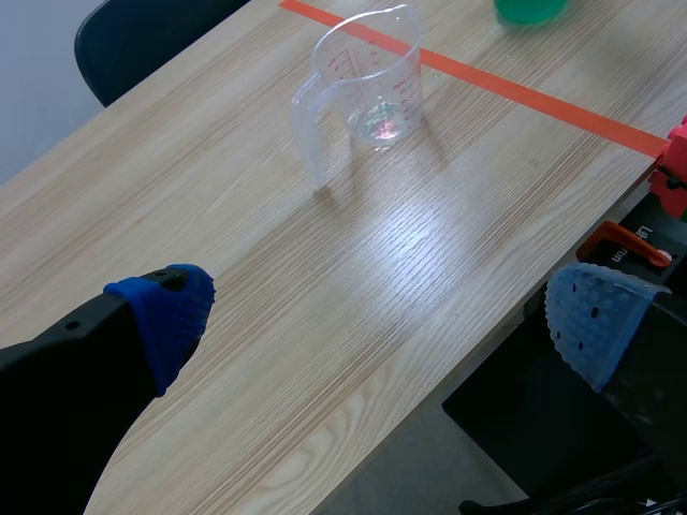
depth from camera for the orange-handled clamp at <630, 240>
47.8 cm.
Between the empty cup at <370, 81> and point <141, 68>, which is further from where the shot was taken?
Point <141, 68>.
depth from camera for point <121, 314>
7.8 cm.
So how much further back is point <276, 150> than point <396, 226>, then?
9.2 cm.
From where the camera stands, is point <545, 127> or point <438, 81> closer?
Point <545, 127>.
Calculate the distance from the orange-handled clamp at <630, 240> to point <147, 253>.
52.7 cm.
